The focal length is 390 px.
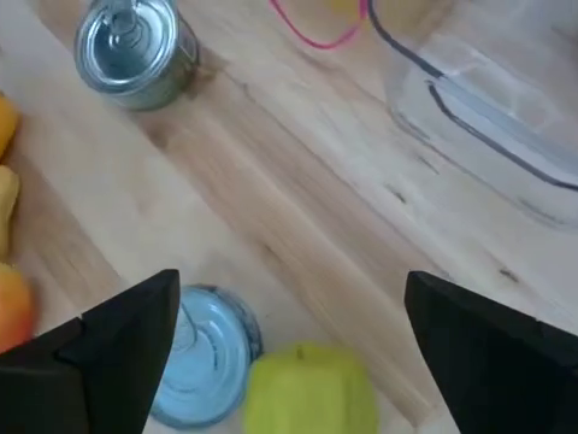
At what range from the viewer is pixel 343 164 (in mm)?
264

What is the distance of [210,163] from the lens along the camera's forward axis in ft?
0.93

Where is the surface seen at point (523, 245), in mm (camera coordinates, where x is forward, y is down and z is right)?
(239, 17, 135)

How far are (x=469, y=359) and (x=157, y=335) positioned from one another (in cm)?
6.7

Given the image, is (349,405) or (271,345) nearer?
(349,405)

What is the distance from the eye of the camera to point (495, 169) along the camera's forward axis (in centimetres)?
24.6

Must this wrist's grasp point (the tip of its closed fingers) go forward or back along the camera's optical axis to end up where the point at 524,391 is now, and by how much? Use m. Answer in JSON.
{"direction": "back", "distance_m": 0.041}

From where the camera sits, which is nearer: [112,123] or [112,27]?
[112,27]

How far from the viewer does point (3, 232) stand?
285 millimetres

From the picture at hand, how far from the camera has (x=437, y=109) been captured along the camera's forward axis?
256mm

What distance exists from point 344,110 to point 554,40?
0.419ft

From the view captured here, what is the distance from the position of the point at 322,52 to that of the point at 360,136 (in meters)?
0.07

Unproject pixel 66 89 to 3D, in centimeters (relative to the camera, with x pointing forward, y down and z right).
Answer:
(31.6, -10.8, -18.8)

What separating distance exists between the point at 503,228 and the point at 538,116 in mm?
70

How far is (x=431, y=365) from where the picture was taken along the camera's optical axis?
0.10 m

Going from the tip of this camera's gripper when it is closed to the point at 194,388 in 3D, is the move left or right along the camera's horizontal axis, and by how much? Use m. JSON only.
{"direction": "left", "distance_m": 0.059}

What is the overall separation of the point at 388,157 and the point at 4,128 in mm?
302

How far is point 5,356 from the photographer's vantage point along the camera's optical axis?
0.186 feet

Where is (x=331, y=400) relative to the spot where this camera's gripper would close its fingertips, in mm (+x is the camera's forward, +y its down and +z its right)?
(77, 68, 19)

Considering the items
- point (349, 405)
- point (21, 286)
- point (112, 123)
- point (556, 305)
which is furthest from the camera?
point (112, 123)

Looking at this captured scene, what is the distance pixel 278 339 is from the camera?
0.26m

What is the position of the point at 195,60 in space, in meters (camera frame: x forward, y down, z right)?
(0.290, -0.118, -0.071)

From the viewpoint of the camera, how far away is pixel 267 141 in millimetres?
276

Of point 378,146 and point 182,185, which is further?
point 182,185

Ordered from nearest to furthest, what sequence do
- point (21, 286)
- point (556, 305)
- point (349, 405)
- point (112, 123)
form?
point (349, 405), point (556, 305), point (21, 286), point (112, 123)

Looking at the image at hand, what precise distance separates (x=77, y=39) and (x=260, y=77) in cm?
13.8

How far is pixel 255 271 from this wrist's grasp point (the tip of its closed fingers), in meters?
0.16
